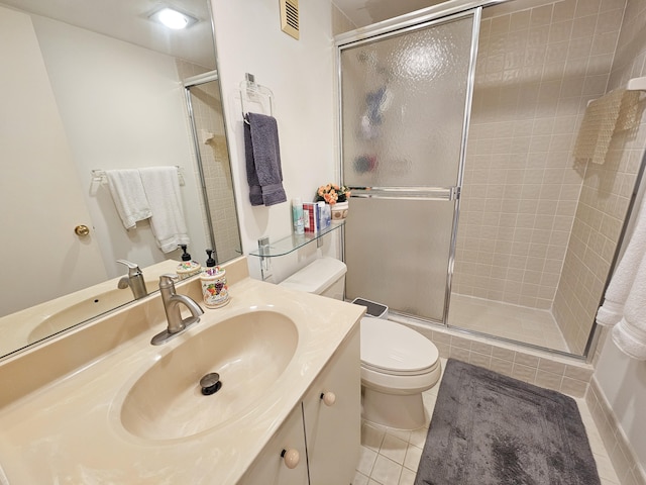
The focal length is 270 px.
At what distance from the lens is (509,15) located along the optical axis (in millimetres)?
1870

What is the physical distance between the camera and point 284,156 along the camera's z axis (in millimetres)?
1376

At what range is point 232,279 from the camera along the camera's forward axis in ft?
3.69

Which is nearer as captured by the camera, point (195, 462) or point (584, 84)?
point (195, 462)

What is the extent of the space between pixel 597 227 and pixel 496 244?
0.74 m

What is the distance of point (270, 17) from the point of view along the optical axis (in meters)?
1.18

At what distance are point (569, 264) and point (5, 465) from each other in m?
2.76

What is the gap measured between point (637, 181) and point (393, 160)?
1098 mm

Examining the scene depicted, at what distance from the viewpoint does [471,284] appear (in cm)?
243

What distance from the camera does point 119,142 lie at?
0.78 metres

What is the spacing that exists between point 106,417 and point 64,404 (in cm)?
13

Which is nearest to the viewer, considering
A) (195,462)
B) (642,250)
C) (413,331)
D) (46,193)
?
(195,462)

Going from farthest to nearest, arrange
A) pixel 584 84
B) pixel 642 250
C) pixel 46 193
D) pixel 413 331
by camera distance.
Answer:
pixel 584 84 > pixel 413 331 > pixel 642 250 > pixel 46 193

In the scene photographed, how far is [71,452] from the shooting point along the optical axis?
486 millimetres

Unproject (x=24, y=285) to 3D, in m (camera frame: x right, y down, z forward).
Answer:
(-0.72, 0.10, 0.64)

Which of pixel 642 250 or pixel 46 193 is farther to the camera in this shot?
pixel 642 250

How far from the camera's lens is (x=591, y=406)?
1380 millimetres

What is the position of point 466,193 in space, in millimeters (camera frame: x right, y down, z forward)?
(1245, -424, 2305)

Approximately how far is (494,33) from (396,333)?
224 cm

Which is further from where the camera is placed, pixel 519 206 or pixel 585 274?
pixel 519 206

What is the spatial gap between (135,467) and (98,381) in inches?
12.1

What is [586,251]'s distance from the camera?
1.64m

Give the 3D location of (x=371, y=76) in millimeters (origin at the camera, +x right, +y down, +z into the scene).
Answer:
(297, -1006, 1613)
